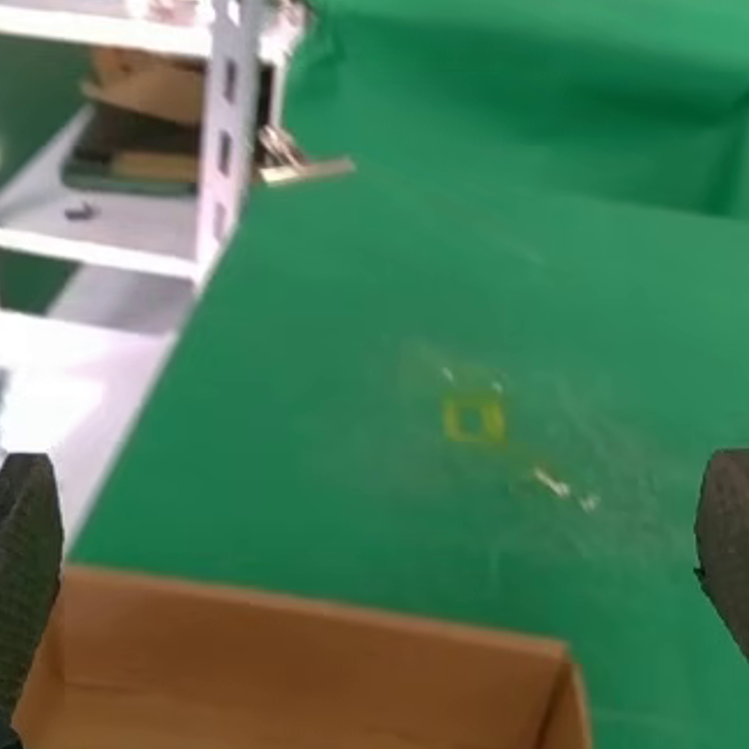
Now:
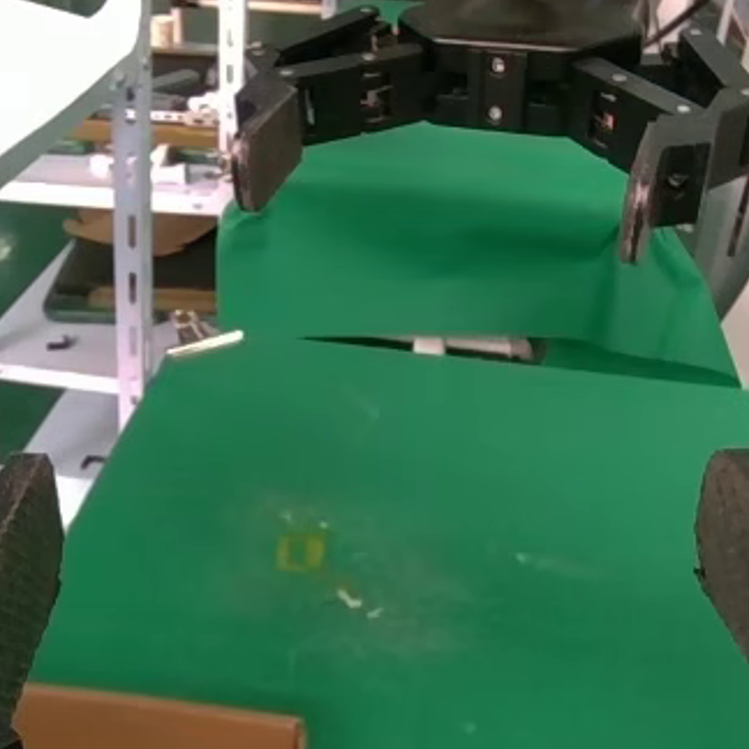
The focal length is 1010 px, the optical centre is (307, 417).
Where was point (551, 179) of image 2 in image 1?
[675, 30]
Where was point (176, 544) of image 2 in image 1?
[308, 403]
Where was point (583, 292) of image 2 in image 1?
[699, 167]
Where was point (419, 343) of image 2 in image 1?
hidden
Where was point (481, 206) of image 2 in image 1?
[594, 58]
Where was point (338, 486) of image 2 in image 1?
[508, 342]
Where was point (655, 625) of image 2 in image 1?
out of view
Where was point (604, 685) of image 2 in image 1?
out of view
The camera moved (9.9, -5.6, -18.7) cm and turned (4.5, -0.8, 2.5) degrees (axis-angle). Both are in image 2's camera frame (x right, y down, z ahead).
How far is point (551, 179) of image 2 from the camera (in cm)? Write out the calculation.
In image 1: (675, 30)
Lens distortion: small
With the camera's turn undone = (675, 30) rotated by (-4.5, 0.8, -2.5) degrees = (666, 101)
Disparity in x = 666 - 551 = 115 px
Pixels from centre = 666 - 307 = 359 px
Depth = (focal length × move right - pixels from centre × move ahead) / disparity = (1010 × 9.9 - 359 × (-18.7)) / 115 = (9999 - (-6713.3)) / 115 = 16712.3 / 115 = 145.3 cm
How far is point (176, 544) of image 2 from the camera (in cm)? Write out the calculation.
In image 1: (308, 403)
Lens distortion: small
With the camera's turn undone = (308, 403) rotated by (-4.5, 0.8, -2.5) degrees = (323, 482)
Disparity in x = 323 - 176 = 147 px
Pixels from centre = 323 - 307 = 16 px
Depth = (focal length × move right - pixels from centre × move ahead) / disparity = (1010 × 9.9 - 16 × (-18.7)) / 147 = (9999 - (-299.2)) / 147 = 10298.2 / 147 = 70.1 cm
